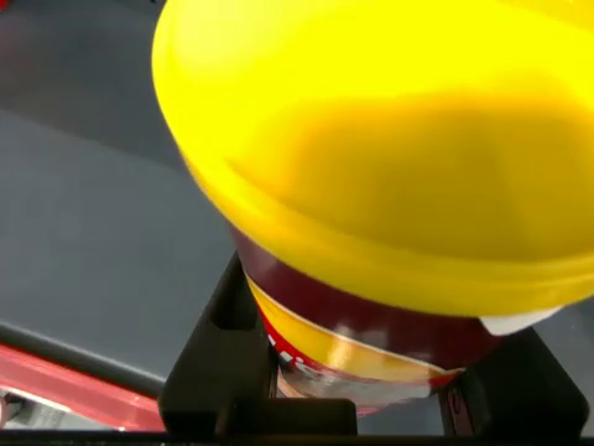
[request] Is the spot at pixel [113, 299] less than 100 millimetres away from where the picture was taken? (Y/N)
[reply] N
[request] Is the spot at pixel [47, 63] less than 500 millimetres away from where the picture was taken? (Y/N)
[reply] Y
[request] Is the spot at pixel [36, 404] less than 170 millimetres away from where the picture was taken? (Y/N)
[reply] N
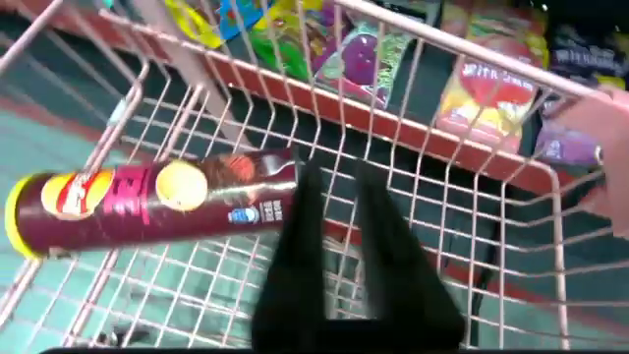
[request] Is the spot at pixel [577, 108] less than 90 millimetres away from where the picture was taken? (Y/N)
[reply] N
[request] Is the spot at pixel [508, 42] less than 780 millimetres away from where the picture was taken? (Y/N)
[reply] Y
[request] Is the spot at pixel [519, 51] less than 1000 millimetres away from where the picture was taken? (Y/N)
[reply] Y
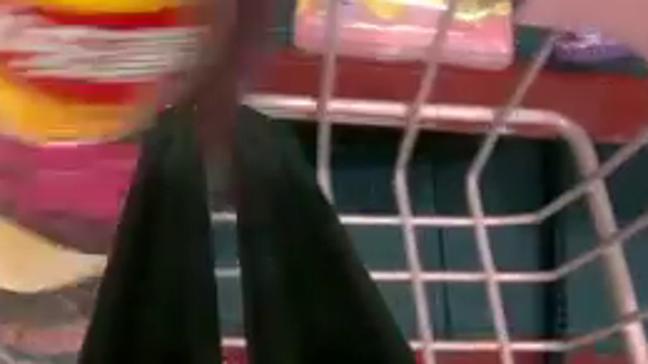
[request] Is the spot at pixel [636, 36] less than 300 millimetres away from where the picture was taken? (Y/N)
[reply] Y
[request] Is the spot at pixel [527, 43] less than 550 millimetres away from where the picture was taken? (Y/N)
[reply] Y
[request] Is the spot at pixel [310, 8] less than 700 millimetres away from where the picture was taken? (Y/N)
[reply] Y
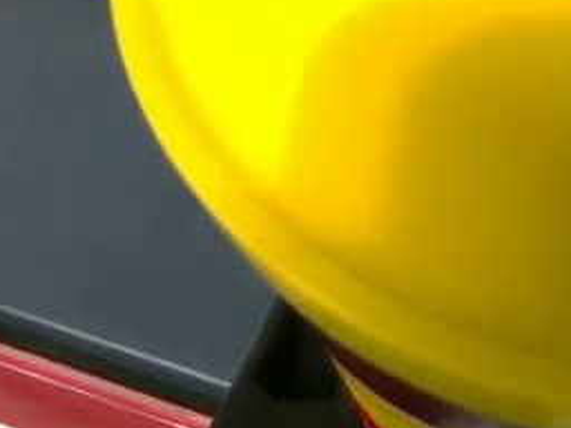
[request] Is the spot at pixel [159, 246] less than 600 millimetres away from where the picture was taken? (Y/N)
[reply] Y
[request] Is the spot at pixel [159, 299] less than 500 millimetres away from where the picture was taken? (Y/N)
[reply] Y
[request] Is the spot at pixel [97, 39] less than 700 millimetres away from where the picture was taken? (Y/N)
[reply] Y
